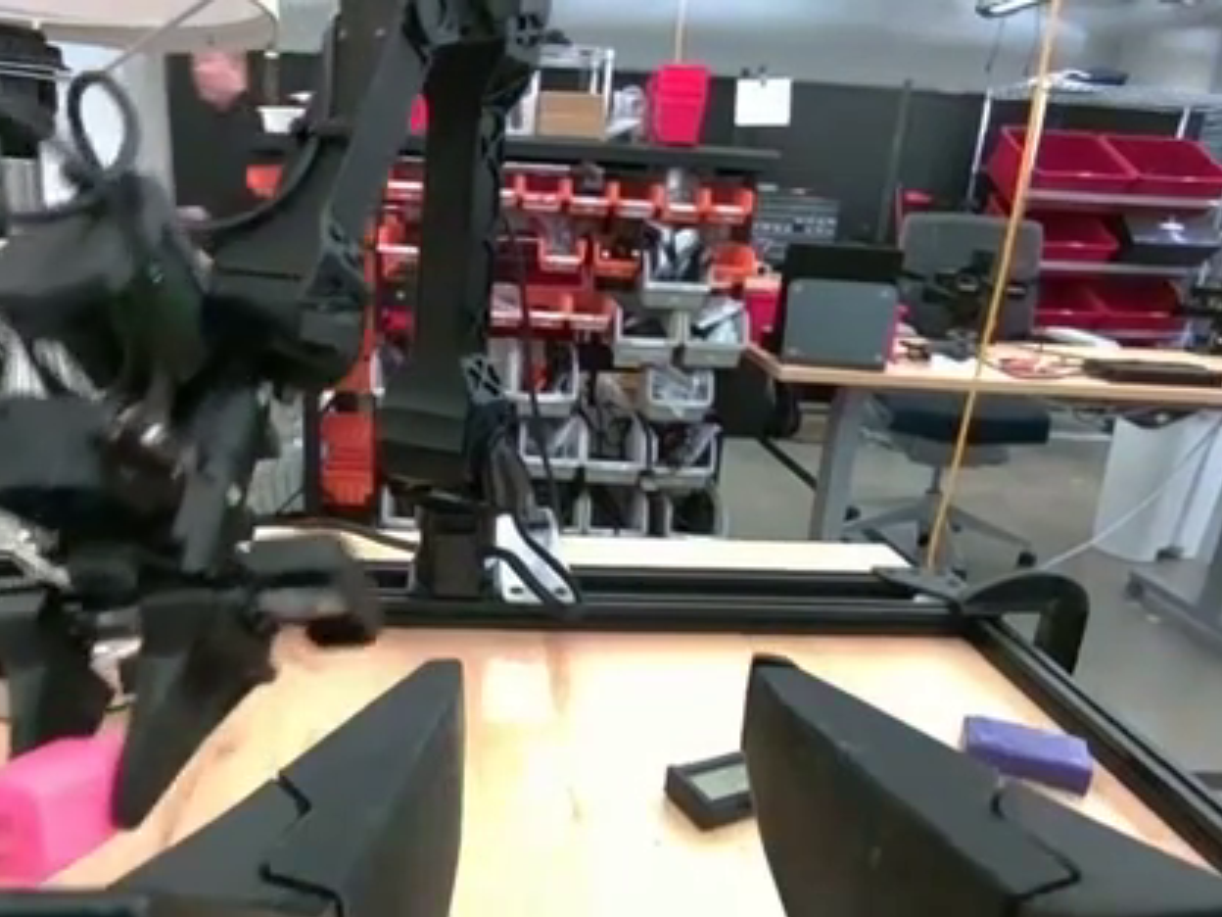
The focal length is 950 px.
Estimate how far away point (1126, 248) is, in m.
3.988
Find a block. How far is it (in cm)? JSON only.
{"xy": [1038, 753], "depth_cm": 49.1}
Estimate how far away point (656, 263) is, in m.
2.029
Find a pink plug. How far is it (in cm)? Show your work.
Location: (39, 803)
Edges: (24, 757), (68, 863)
Span in the image = √((68 - 24)² + (863 - 757)²) = 115 px
True span ≈ 3.5 cm
Depth = focal length × true span / span in the image = 950 × 3.5 / 115 = 28.9 cm
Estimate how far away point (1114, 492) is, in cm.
310.1
